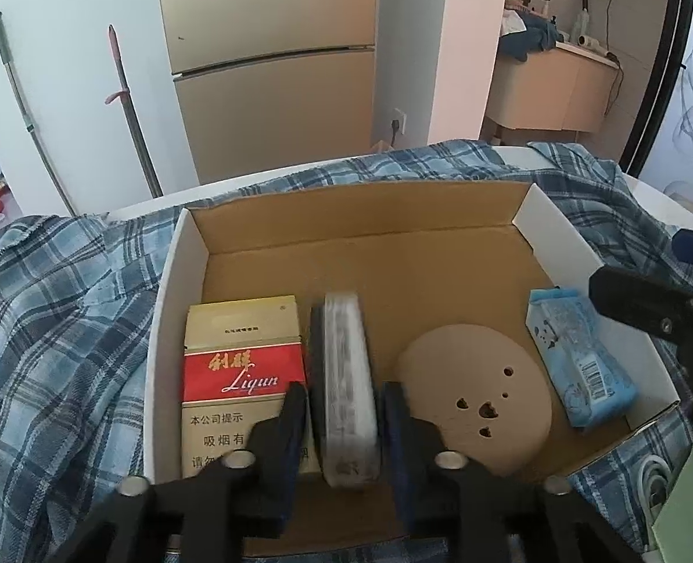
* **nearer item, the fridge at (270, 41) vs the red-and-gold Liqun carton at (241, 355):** red-and-gold Liqun carton
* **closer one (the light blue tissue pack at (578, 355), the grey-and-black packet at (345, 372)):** grey-and-black packet
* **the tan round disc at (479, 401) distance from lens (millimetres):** 147
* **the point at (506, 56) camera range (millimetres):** 1020
